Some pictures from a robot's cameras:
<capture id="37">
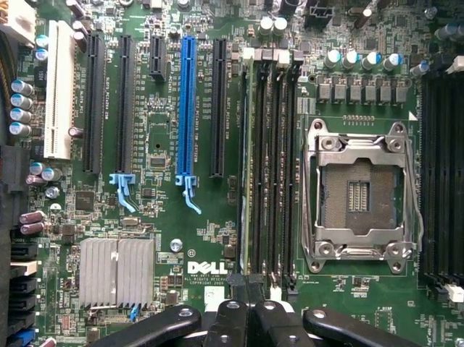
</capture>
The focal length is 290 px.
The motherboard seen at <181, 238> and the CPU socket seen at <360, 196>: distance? ~12.3 cm
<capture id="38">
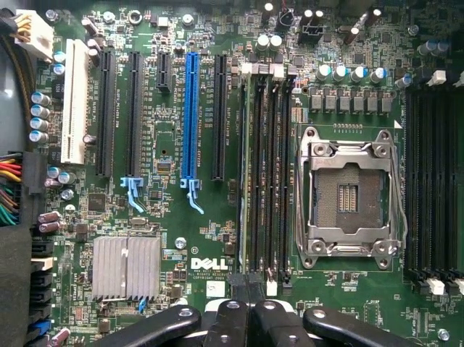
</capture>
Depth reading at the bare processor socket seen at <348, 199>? ~20.9 cm
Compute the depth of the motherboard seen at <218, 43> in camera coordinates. ~21.3 cm
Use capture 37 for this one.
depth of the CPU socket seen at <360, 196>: ~19.2 cm
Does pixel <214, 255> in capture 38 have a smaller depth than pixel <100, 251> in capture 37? no
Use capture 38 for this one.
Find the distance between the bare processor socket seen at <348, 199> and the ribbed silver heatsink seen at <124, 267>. ~16.7 cm
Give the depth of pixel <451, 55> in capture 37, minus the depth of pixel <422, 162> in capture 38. -3.0 cm
